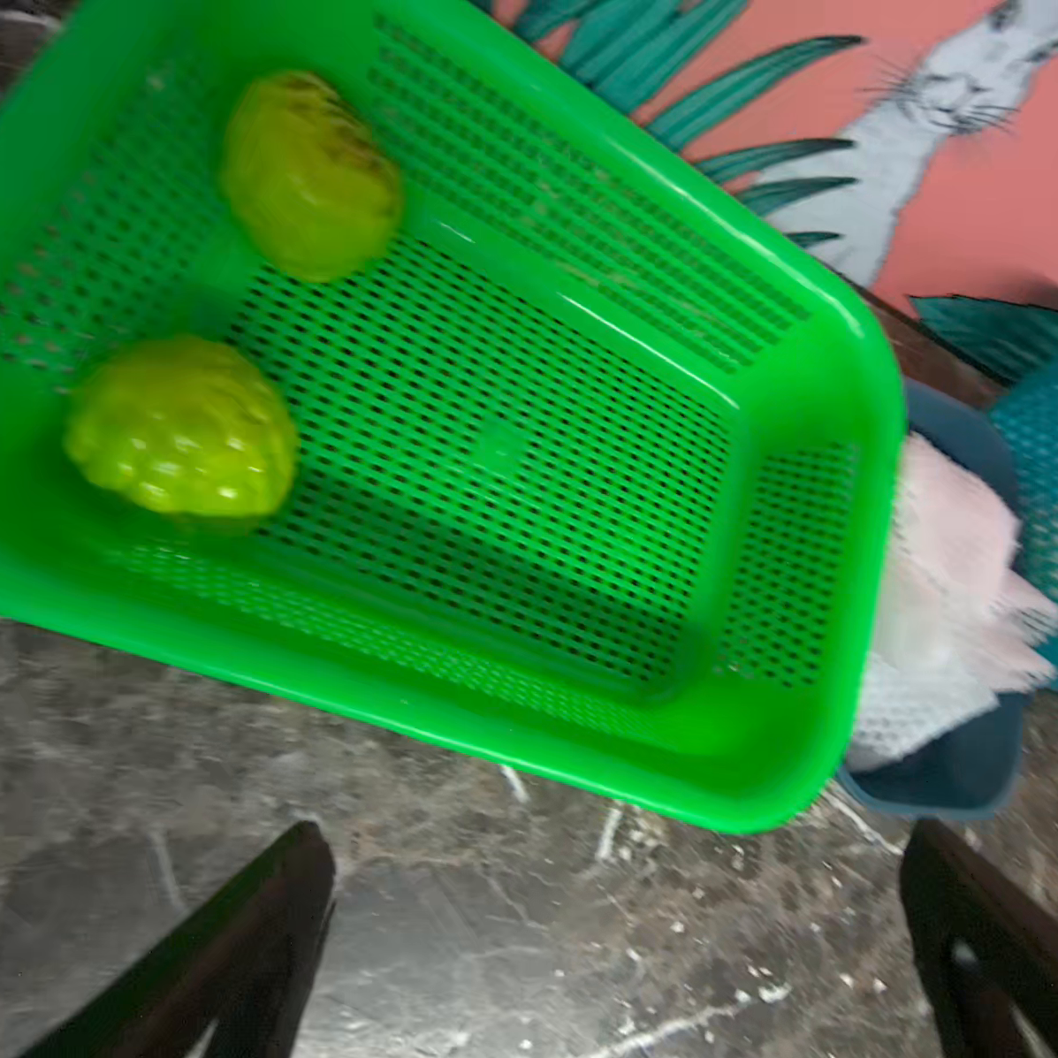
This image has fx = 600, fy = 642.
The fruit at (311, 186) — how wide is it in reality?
6.4 centimeters.
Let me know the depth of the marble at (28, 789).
23.5 centimeters.
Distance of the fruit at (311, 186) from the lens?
23.9 centimeters.
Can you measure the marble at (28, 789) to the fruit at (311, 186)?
25.1 centimeters.
